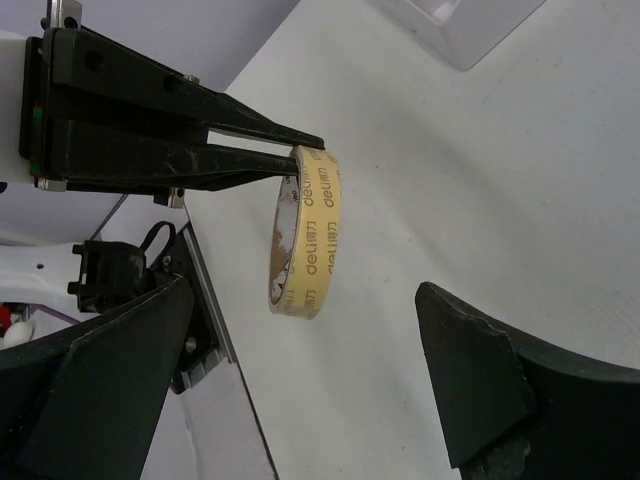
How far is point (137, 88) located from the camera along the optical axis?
0.549 feet

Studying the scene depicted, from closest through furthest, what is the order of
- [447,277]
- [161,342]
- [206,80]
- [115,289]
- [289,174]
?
[161,342]
[289,174]
[447,277]
[115,289]
[206,80]

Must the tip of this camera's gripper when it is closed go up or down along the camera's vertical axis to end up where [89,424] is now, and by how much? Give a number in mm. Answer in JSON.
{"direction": "down", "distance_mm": 22}

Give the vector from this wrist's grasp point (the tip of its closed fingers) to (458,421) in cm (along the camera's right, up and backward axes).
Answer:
(4.4, -3.2, 4.2)

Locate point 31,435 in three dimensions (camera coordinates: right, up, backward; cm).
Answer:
(-5.0, -3.3, -6.7)

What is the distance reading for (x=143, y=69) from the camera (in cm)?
16.7

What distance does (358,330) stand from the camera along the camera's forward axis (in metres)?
0.380

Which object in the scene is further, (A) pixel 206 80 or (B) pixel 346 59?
(A) pixel 206 80

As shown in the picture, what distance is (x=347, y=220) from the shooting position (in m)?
0.425

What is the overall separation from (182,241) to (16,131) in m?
0.435

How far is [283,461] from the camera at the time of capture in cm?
38.8

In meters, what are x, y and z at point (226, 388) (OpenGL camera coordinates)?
(-0.110, -0.167, -0.456)

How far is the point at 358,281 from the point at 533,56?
263 mm

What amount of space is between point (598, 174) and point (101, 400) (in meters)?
0.347

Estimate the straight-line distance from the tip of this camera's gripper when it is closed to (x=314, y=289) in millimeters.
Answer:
20

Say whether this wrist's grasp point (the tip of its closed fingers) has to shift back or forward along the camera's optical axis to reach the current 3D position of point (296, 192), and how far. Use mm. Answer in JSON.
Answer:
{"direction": "forward", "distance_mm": 76}

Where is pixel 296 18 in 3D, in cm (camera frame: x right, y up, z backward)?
(-3.6, 34.3, -58.7)

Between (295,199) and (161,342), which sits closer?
(161,342)

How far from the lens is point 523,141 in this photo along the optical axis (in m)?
0.336

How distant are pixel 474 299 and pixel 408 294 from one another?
0.059 m

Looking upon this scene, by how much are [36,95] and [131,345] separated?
13.0cm

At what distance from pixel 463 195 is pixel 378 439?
0.229 metres

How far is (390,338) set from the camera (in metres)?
0.358

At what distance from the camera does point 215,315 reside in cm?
50.8

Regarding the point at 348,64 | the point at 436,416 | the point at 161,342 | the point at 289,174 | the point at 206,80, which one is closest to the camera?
the point at 161,342

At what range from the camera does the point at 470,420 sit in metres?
0.099

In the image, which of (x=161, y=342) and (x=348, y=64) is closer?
(x=161, y=342)
